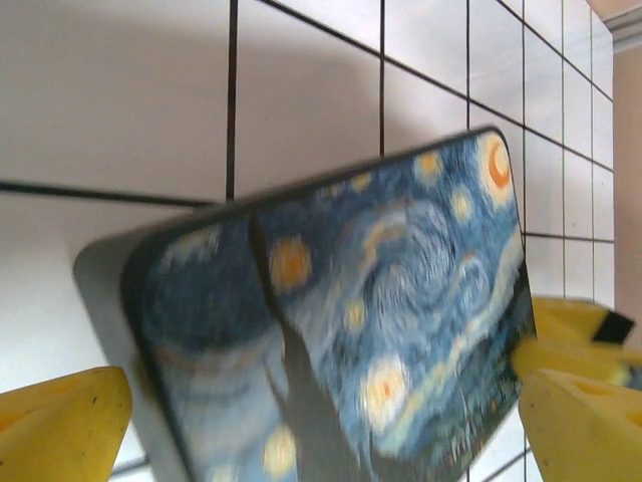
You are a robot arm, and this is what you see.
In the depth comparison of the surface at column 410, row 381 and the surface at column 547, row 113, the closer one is the surface at column 410, row 381.
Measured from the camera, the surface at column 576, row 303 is two hundred thirty-one millimetres away.
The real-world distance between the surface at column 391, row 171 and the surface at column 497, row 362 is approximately one hundred three millimetres.
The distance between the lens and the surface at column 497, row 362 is one hundred seventy-two millimetres.
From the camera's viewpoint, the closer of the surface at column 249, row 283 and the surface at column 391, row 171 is the surface at column 249, row 283.
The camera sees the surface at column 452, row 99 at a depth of two hundred eighty-nine millimetres.
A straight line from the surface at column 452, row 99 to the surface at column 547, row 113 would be one hundred eighty millimetres long.
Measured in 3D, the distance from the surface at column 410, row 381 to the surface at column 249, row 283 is seventy-two millimetres.
